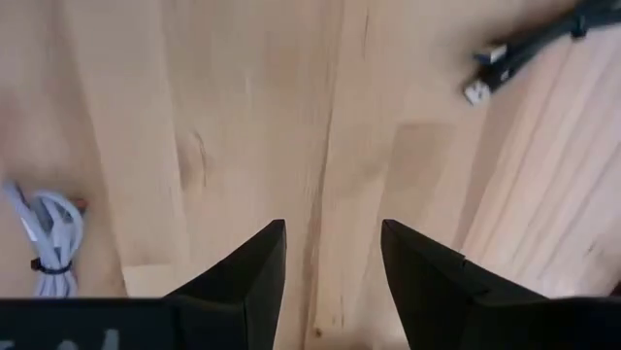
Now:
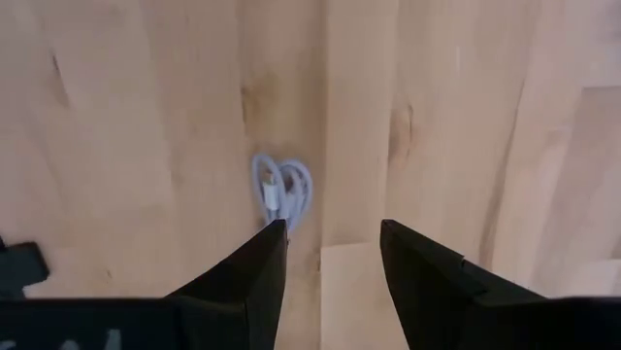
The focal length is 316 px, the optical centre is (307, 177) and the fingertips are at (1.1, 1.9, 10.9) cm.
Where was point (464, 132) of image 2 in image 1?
[267, 162]
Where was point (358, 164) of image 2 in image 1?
[147, 190]
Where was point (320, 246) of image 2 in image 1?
[120, 266]
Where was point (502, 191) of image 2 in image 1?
[319, 222]
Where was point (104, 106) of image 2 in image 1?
out of view
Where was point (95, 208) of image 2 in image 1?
out of view
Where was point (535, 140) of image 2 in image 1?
[350, 172]
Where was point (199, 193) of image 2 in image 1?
out of view
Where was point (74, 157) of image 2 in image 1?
out of view
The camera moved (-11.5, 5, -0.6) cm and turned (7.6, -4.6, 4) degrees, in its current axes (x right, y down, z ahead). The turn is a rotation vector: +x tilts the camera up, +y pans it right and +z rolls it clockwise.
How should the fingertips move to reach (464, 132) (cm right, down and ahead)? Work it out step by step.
In image 1: (267, 162)
Lens distortion: small
Without the rotation = (267, 162) rotated by (-7.6, 4.6, -4) degrees = (293, 206)
Disparity in x = 293 − 464 = -171 px
Pixels from centre = 293 − 307 = -14 px
Depth = (focal length × move right − pixels from centre × move ahead) / disparity = (316 × (-11.5) − (-14) × (-0.6)) / (-171) = (-3634 − 8.4) / (-171) = -3642.4 / (-171) = 21.3 cm
Right of the camera = (x − centre x) × depth / focal length = (464 − 307) × 21.3 / 316 = 10.6 cm
Down from the camera = (y − centre y) × depth / focal length = (132 − 177) × 21.3 / 316 = -3.0 cm
From the fingertips = (right, down, depth) − fingertips = (10.6, -3.0, 21.3) − (1.1, 1.9, 10.9) = (9.5, -4.9, 10.4) cm
Between the fingers? no
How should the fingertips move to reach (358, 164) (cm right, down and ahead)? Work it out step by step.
In image 1: (147, 190)
Lens distortion: small
Without the rotation = (147, 190) rotated by (-7.6, 4.6, -4) degrees = (178, 241)
Disparity in x = 178 − 358 = -180 px
Pixels from centre = 178 − 307 = -129 px
Depth = (focal length × move right − pixels from centre × move ahead) / disparity = (316 × (-11.5) − (-129) × (-0.6)) / (-180) = (-3634 − 77.4) / (-180) = -3711.4 / (-180) = 20.6 cm
Right of the camera = (x − centre x) × depth / focal length = (358 − 307) × 20.6 / 316 = 3.3 cm
Down from the camera = (y − centre y) × depth / focal length = (164 − 177) × 20.6 / 316 = -0.8 cm
From the fingertips = (right, down, depth) − fingertips = (3.3, -0.8, 20.6) − (1.1, 1.9, 10.9) = (2.2, -2.7, 9.7) cm
Between the fingers? no
